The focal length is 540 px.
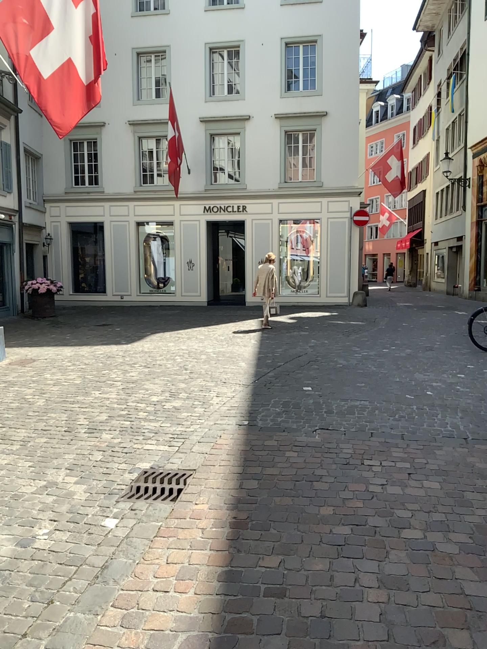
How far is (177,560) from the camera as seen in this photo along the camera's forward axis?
2.64 metres

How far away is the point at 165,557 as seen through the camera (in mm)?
2668

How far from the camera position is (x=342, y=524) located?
9.61 ft

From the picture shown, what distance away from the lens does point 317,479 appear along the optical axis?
11.7 ft

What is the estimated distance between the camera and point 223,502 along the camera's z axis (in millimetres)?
3268

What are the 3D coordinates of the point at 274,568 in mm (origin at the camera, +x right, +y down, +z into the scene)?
(137, 1145, 2533)

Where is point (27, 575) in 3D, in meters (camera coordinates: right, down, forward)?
(-1.01, 1.18, 2.53)

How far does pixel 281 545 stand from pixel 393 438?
1.95 meters

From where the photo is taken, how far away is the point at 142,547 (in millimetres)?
2789

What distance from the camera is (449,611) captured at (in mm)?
2213

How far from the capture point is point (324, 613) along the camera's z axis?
2203mm

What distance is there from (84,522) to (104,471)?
2.44ft

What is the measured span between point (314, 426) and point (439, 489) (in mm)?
1520

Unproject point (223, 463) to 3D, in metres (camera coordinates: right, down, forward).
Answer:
(-0.15, 1.02, 3.90)

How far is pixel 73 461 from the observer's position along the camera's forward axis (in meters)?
3.97
